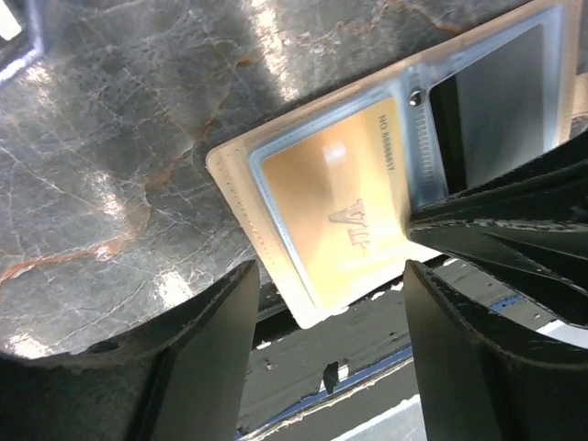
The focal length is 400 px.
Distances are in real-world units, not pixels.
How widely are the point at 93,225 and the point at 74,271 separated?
2.0 cm

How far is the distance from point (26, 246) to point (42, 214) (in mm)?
13

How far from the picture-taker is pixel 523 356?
61 millimetres

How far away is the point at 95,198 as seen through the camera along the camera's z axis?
13.5cm

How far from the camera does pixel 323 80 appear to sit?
13.7cm

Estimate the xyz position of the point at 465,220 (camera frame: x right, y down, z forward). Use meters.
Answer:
(0.065, 0.000, 0.145)

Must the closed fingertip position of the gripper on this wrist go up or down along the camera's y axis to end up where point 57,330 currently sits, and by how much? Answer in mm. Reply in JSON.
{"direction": "down", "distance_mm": 22}

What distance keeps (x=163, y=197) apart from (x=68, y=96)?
0.132 feet

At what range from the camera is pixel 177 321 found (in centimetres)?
9.3

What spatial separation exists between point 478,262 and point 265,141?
10.1 cm

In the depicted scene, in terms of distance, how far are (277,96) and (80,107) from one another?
58 mm

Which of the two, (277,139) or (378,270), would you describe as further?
(378,270)

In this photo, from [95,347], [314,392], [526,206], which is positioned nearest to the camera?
[95,347]

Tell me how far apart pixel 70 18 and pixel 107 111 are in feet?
0.081

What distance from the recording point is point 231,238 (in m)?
0.159

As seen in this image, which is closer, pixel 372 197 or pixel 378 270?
pixel 372 197

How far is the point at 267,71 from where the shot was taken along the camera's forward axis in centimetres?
13.0

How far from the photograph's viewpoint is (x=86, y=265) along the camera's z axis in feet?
0.481

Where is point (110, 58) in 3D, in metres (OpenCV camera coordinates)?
(-0.050, -0.045, 0.116)

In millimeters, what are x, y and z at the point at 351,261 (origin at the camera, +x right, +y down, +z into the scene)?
(26, 19, 179)

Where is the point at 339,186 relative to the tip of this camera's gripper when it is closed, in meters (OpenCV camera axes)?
(0.004, -0.032, 0.010)

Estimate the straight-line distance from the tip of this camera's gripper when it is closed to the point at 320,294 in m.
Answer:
0.038

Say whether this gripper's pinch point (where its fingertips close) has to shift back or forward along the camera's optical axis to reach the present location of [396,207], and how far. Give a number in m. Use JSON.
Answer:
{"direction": "forward", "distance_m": 0.023}

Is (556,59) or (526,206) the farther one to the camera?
(556,59)

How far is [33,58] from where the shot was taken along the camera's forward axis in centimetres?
11.1

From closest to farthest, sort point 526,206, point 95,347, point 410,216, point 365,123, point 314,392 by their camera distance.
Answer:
point 95,347, point 526,206, point 365,123, point 410,216, point 314,392

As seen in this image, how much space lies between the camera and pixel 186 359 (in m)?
0.078
